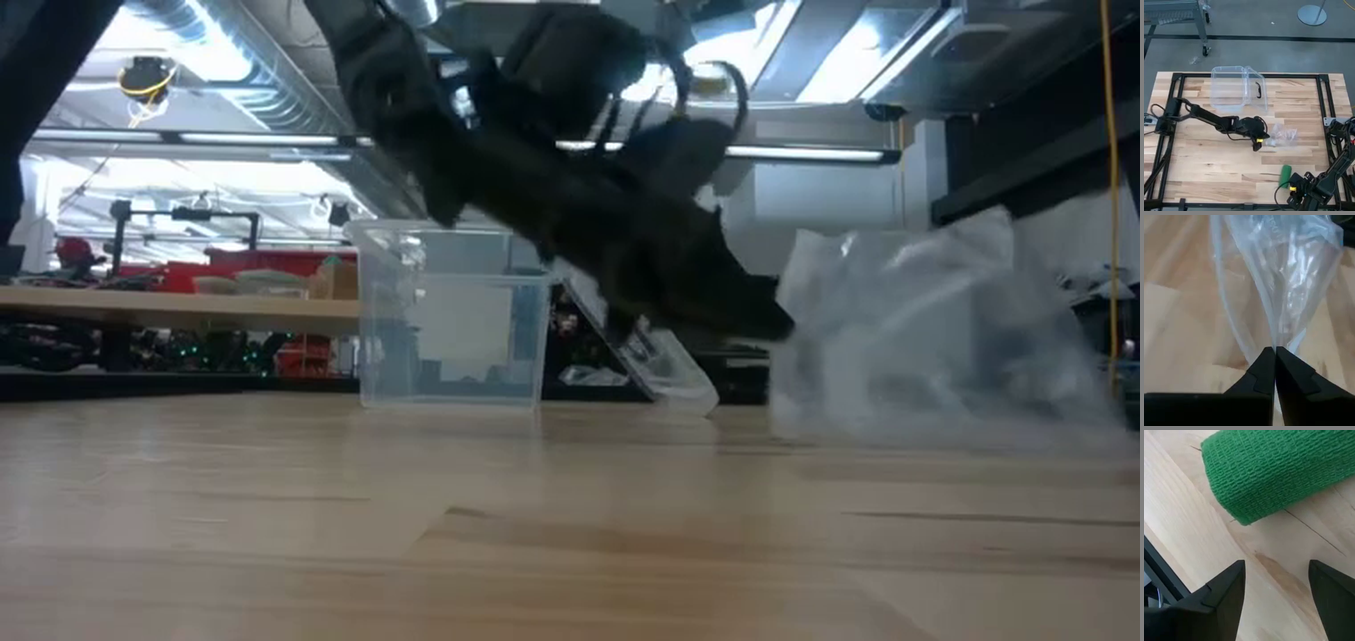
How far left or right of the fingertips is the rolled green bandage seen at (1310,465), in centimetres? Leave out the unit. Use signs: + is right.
0.8

